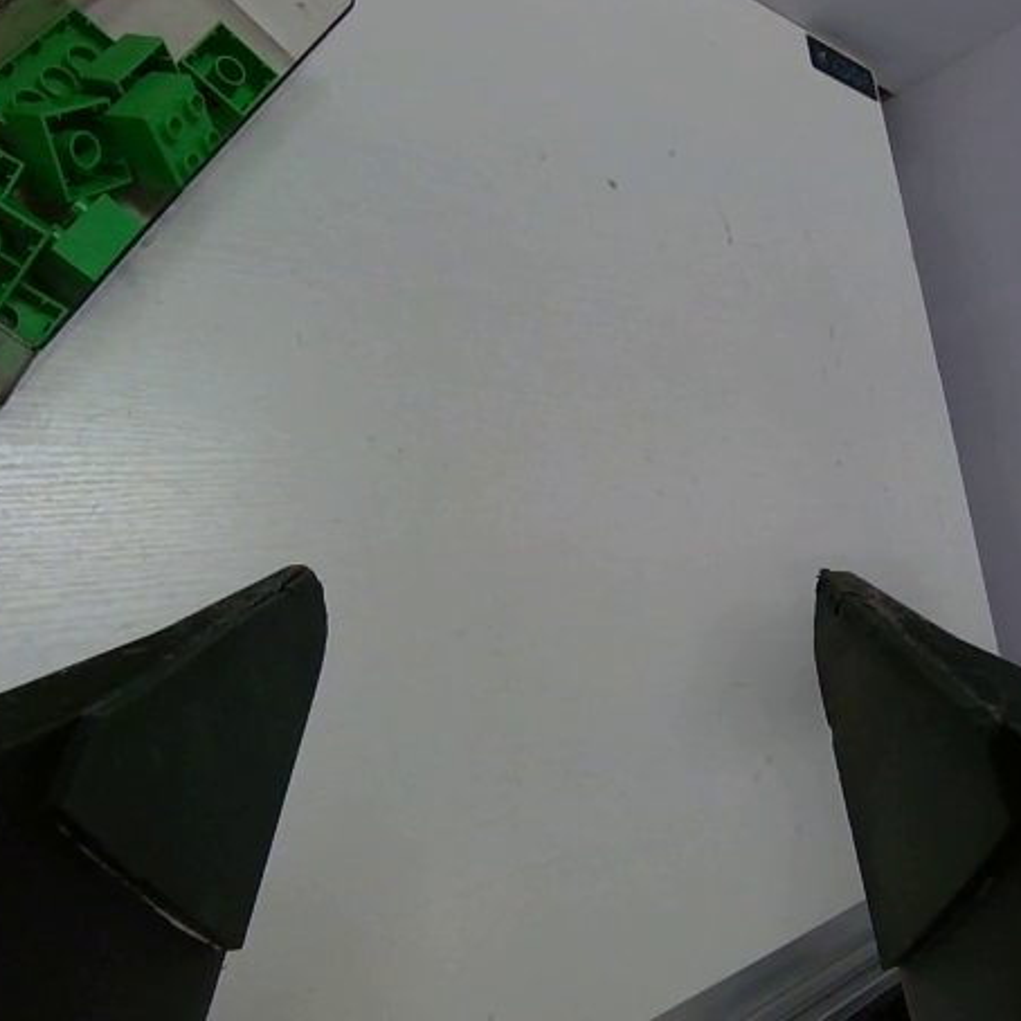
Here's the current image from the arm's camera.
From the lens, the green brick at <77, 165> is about 32.7 centimetres away.
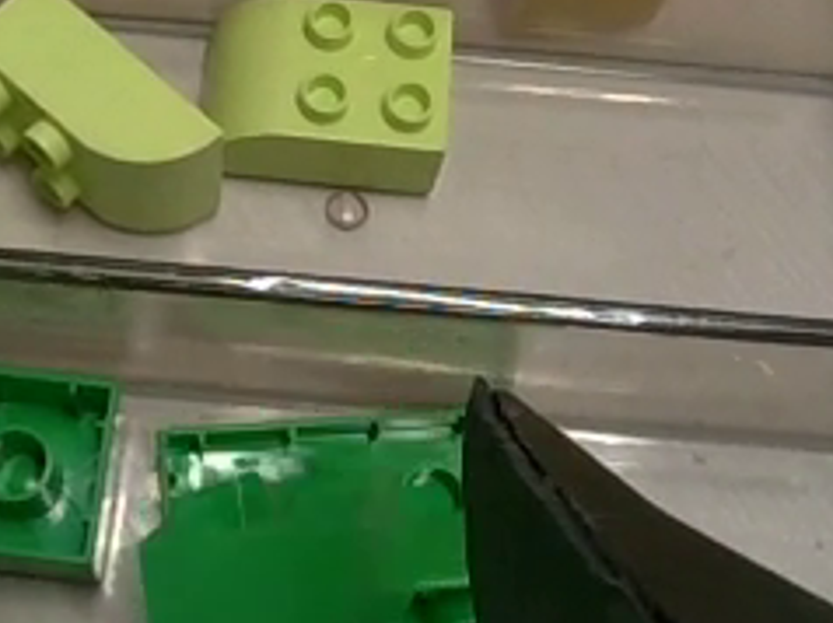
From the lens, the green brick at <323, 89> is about 26.2 centimetres away.
